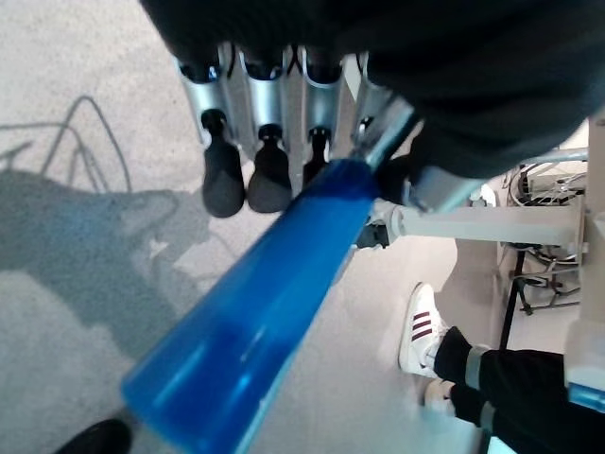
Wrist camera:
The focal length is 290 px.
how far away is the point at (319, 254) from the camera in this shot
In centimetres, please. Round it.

about 10 cm

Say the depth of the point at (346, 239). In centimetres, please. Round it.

about 11 cm

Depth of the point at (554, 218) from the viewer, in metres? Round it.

about 0.42 m

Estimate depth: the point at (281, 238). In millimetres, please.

about 99 mm

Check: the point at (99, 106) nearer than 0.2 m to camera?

no

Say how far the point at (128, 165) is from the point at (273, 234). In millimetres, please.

about 380 mm

